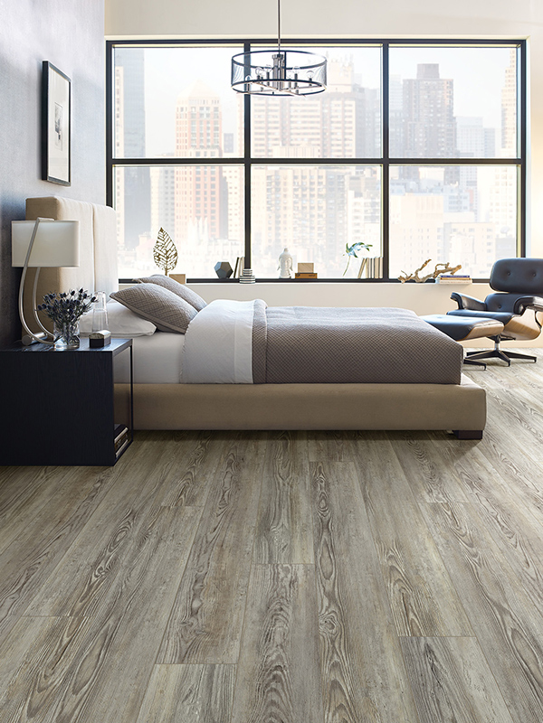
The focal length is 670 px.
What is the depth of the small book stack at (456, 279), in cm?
657.4
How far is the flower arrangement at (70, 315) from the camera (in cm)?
310.7
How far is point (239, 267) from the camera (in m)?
6.69
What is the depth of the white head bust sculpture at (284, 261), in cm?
670.3
